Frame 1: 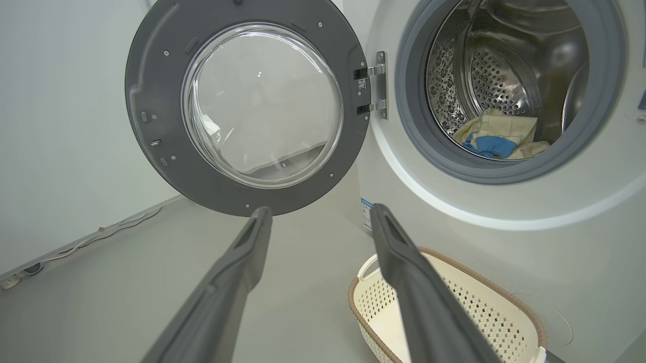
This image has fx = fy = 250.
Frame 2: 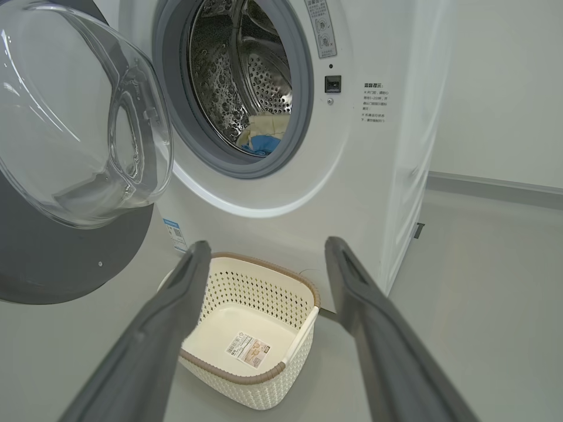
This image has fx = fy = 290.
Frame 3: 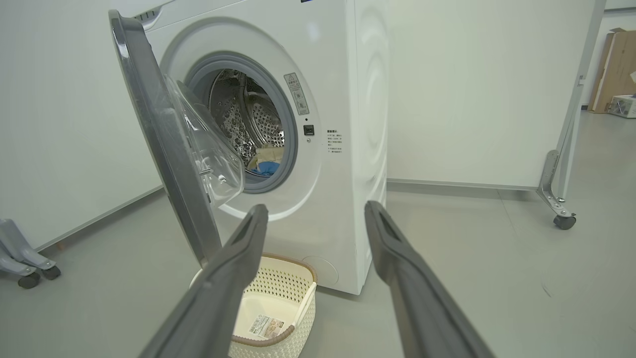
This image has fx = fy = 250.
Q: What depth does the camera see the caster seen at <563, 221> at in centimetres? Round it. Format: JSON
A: {"result_cm": 80}
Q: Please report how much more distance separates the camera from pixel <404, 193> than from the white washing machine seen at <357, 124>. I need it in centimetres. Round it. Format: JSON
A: {"result_cm": 68}
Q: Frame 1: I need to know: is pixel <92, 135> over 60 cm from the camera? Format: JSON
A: {"result": true}
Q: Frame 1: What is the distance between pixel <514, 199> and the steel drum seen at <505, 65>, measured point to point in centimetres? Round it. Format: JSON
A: {"result_cm": 41}
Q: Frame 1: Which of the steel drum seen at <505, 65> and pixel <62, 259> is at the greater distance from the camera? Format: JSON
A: {"result": "pixel <62, 259>"}
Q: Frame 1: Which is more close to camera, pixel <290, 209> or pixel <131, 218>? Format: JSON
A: {"result": "pixel <290, 209>"}
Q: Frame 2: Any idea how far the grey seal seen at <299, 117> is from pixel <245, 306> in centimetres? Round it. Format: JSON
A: {"result_cm": 43}
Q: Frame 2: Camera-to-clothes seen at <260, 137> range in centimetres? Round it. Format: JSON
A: {"result_cm": 60}
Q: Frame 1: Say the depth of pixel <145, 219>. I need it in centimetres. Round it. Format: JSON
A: {"result_cm": 116}
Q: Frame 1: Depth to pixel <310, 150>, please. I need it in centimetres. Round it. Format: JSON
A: {"result_cm": 51}
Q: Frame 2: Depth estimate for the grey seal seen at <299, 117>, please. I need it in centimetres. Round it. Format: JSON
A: {"result_cm": 42}
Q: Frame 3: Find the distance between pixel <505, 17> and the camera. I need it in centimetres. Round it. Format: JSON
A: {"result_cm": 77}
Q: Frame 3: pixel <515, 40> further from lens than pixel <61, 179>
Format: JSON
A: {"result": false}
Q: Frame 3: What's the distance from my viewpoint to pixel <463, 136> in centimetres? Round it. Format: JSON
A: {"result_cm": 96}
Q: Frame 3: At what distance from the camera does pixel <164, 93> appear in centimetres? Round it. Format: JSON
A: {"result_cm": 29}
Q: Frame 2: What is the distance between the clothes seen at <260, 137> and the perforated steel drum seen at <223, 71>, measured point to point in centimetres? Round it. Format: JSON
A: {"result_cm": 25}
